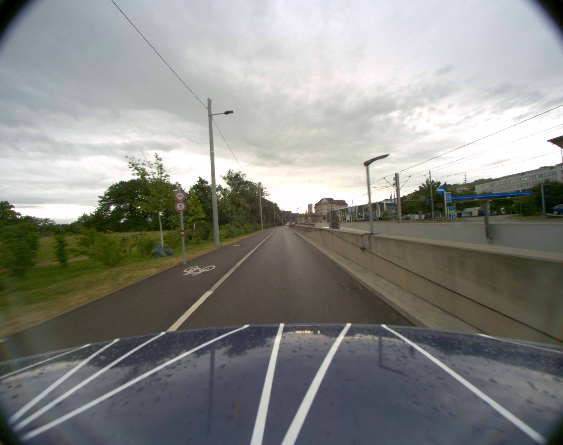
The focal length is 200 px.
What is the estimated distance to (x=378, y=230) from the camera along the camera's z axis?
24385 mm

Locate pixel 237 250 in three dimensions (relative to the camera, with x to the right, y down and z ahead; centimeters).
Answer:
(-276, 161, 1217)

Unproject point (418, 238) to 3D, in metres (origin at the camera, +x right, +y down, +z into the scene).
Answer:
(11.79, 1.22, 17.14)

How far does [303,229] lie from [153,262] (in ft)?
50.8

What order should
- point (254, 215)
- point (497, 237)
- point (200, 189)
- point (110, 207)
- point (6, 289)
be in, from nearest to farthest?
point (6, 289) → point (497, 237) → point (200, 189) → point (254, 215) → point (110, 207)

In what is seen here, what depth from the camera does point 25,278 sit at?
7025 mm

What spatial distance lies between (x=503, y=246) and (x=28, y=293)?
19.5 metres

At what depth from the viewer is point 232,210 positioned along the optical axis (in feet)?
110

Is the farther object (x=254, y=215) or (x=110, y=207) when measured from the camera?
(x=110, y=207)

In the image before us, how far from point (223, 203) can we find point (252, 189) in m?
33.6

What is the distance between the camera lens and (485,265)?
11513 mm

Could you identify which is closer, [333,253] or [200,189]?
[333,253]

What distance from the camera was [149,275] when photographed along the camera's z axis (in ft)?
22.4

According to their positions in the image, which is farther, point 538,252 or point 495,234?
point 495,234

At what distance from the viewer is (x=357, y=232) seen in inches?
1228

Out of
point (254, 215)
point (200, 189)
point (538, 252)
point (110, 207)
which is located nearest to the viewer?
point (538, 252)

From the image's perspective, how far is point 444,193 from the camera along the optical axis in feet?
161

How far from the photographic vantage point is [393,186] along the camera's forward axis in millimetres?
27896

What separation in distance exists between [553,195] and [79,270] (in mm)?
57483

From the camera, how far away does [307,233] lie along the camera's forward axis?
19375 millimetres

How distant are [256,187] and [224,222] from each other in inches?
1487

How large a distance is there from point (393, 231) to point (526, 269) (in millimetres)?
11577

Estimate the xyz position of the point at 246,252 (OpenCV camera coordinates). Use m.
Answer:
(-2.08, 1.60, 11.45)
